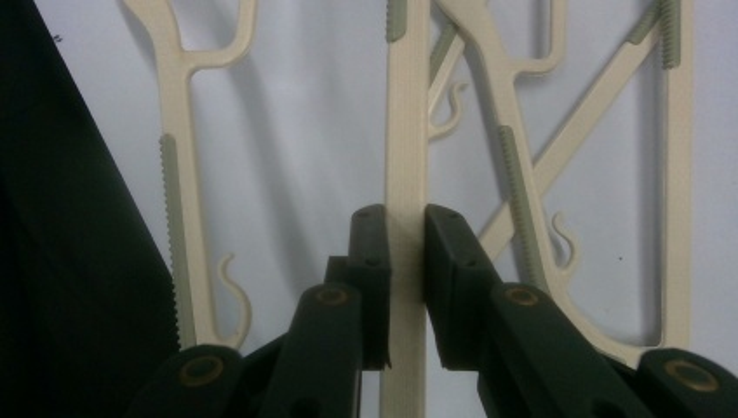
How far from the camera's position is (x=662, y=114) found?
17.7 centimetres

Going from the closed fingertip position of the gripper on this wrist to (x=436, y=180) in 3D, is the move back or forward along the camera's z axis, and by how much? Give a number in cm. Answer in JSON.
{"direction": "forward", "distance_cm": 5.7}

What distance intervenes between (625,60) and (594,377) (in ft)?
0.579

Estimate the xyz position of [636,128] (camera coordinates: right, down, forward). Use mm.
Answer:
(125, -38, 176)

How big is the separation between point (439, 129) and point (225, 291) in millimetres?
118

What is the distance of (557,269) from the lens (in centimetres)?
17.3

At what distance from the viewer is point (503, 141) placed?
166 millimetres

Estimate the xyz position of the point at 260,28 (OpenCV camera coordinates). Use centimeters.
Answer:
(-4.7, -7.8, 16.4)

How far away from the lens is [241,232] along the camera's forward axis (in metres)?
0.164

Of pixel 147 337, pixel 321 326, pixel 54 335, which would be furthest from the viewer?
pixel 54 335

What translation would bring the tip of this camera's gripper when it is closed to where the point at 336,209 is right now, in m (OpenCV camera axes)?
(-0.023, -0.006, 0.055)

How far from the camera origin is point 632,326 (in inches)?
6.97

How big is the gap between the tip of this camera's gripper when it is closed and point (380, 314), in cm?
4.1

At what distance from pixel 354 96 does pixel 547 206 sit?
101 millimetres

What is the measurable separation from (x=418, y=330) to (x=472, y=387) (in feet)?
0.317

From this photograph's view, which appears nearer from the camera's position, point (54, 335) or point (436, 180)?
point (436, 180)

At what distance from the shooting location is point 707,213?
0.587 ft

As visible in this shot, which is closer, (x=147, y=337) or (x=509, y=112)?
(x=509, y=112)

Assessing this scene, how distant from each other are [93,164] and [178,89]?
54mm

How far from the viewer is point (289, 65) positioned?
16.5 centimetres

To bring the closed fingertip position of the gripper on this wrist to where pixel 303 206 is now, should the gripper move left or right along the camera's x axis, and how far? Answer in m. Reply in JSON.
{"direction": "left", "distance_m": 0.037}

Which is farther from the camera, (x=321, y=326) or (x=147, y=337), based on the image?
(x=147, y=337)

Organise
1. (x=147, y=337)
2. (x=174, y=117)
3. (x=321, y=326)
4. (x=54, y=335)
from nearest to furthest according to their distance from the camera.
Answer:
(x=321, y=326), (x=174, y=117), (x=147, y=337), (x=54, y=335)

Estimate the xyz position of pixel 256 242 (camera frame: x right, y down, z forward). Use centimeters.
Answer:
(-4.9, 1.5, 16.5)

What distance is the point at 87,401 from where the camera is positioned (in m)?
0.238

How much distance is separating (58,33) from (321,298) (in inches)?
6.91

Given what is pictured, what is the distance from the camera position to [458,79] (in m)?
0.169
